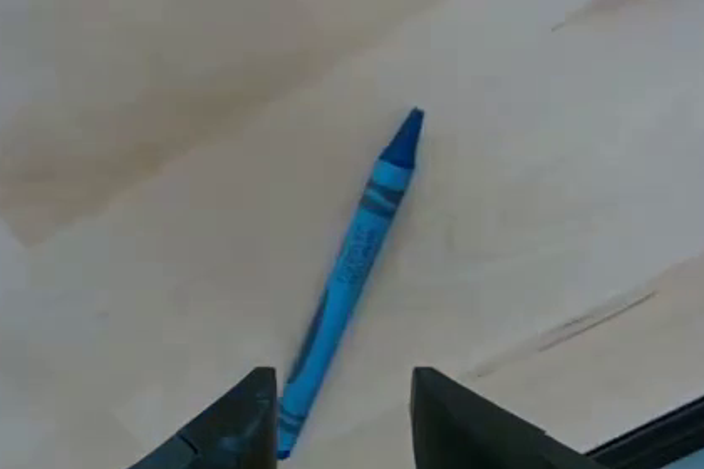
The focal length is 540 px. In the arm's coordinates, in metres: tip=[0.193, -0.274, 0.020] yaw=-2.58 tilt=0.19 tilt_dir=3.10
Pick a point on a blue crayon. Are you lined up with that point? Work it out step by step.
Blue crayon: pixel (351, 272)
Where the gripper would land: (323, 327)
Offset right in the image ≈ 0.007 m
Offset up in the image ≈ 0.015 m
Image right, in the arm's axes = (cos(yaw), sin(yaw)) = (cos(-2.58), sin(-2.58)) = (-0.846, -0.533)
Image up, in the arm's axes = (-sin(yaw), cos(yaw)) = (0.533, -0.846)
Move = offset right × image right + offset up × image up = 0.007 × (-0.846, -0.533) + 0.015 × (0.533, -0.846) = (0.002, -0.016) m
Goal = tip + move = (0.193, -0.274) + (0.002, -0.016) = (0.195, -0.290) m
Length of the move = √(0.002² + (-0.016)²) = 0.016 m
Lined up (within 0.02 m)? 0.016 < 0.02, so yes
